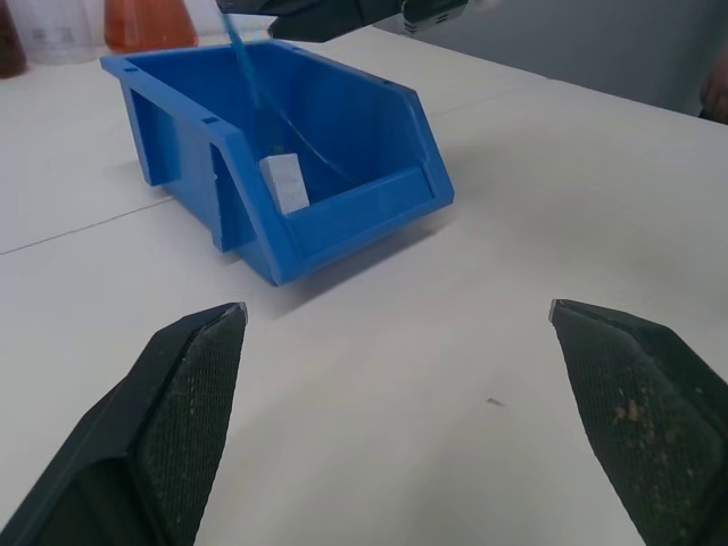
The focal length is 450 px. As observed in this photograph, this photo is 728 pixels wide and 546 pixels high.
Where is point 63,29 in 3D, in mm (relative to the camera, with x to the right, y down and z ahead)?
(-369, -303, 544)

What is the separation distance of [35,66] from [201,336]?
63.2 cm

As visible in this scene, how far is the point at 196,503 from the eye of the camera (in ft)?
0.232

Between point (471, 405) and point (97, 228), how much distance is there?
0.246 m

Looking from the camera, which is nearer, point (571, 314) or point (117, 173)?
point (571, 314)

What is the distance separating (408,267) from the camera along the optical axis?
0.275 m

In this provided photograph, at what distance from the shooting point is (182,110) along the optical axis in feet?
0.721

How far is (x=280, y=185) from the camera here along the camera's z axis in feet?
0.772

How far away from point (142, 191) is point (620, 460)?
326 millimetres

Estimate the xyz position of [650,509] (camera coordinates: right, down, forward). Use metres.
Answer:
(0.044, 0.036, 0.068)

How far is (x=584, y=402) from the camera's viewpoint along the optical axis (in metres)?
0.089

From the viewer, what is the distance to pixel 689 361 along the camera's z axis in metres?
0.068

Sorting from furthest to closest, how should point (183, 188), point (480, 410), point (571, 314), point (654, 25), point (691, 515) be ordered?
point (654, 25), point (183, 188), point (480, 410), point (571, 314), point (691, 515)

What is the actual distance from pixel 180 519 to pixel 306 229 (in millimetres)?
164

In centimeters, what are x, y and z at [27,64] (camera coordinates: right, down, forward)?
(-41.0, -25.8, 54.1)

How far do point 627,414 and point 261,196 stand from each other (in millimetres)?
172

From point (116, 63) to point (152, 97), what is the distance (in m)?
0.063

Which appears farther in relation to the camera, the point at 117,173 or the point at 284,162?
the point at 117,173

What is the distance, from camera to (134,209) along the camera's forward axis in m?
0.298

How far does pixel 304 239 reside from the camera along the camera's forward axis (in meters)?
0.218

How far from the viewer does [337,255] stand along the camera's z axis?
230mm

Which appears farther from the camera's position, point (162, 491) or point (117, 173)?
point (117, 173)

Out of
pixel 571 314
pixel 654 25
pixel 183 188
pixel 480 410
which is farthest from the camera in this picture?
pixel 654 25
